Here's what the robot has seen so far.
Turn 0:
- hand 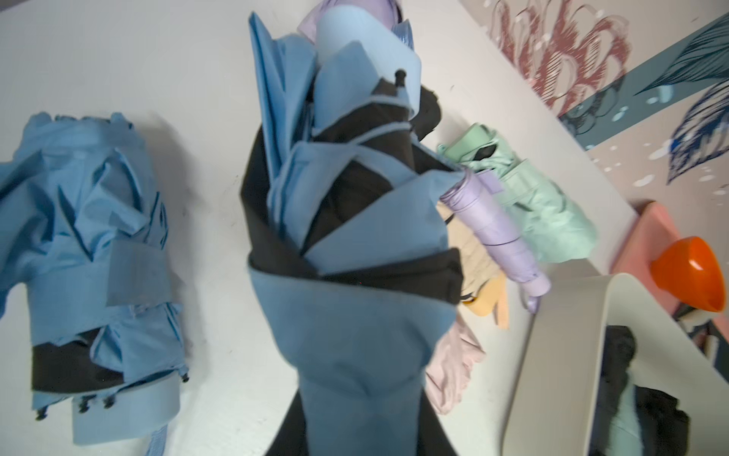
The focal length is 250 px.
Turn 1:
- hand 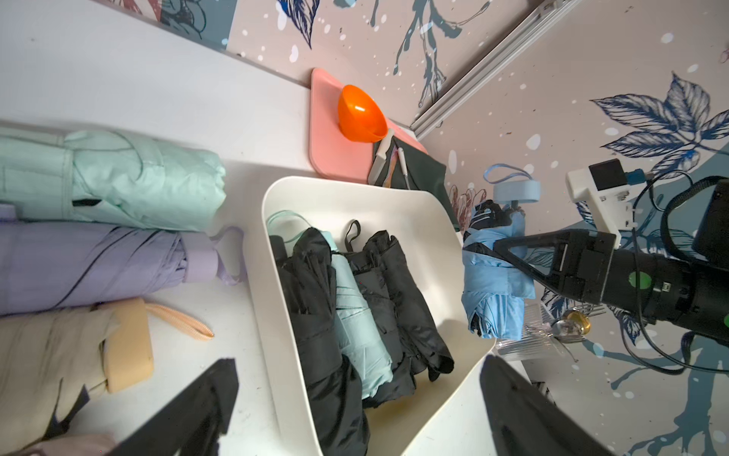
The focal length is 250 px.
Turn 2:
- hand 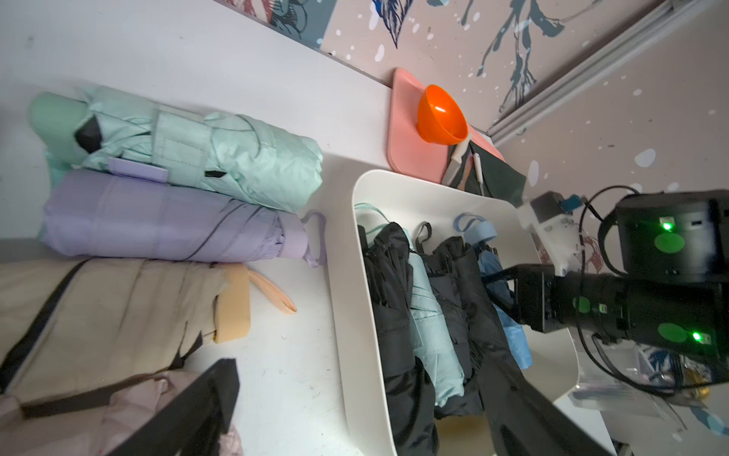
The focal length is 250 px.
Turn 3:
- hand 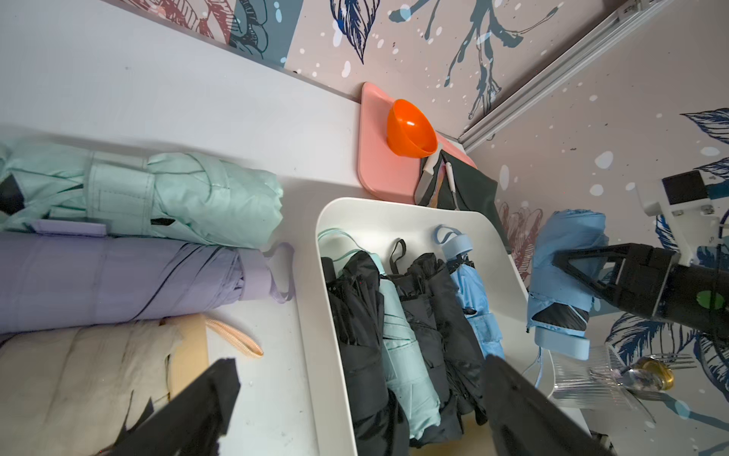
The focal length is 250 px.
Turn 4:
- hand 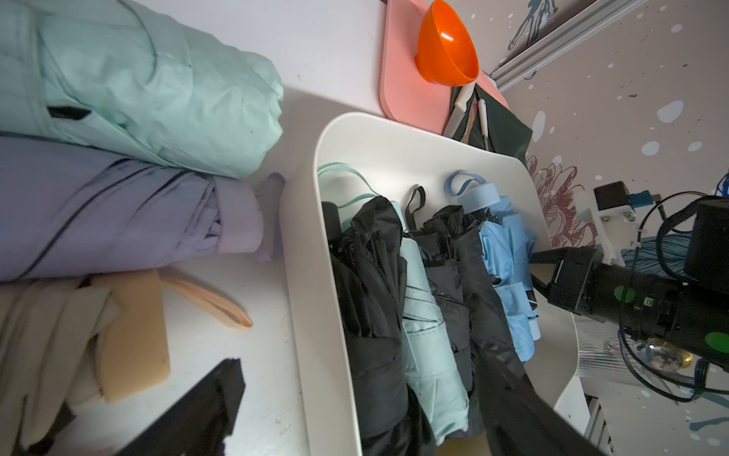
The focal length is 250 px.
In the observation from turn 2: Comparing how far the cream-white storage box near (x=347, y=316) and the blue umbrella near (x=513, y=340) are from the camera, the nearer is the cream-white storage box.
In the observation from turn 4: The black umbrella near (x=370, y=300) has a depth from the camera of 14.0 cm.
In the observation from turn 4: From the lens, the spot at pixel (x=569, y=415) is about 45.4 cm away.
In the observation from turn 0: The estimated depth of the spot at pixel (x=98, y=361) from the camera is 12.6 cm.
